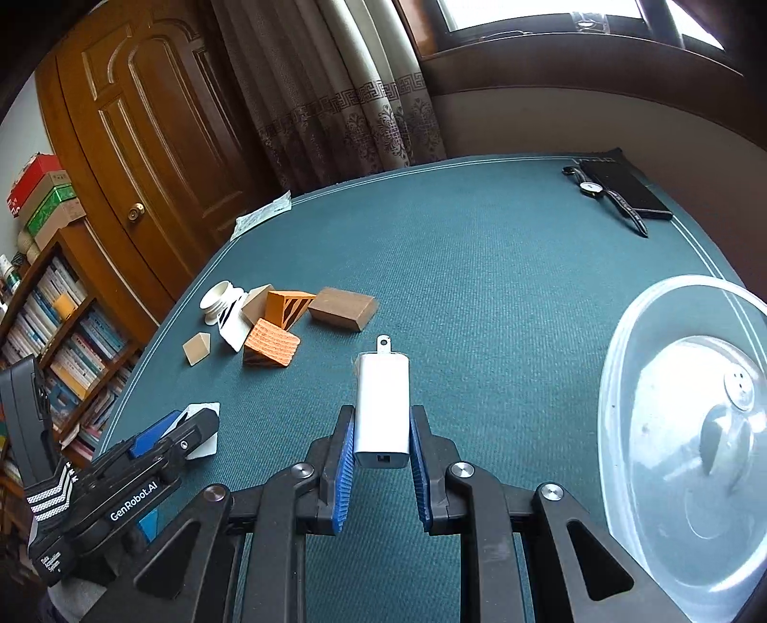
**In the picture, if the charger at pixel (384, 408) slid a little to the right, would the sideways gap between the charger at pixel (384, 408) and the watch at pixel (590, 189) widen?**
no

**Suppose I rotate this shot 90° clockwise to make it portrait. Will the charger at pixel (384, 408) sit higher or lower in the frame than the watch at pixel (590, 189)?**
higher

**Suppose the watch at pixel (590, 189) and the charger at pixel (384, 408) were aligned directly in front of the lens, one behind the other. Which would be hidden, the watch at pixel (590, 189) or the charger at pixel (384, 408)?**
the watch

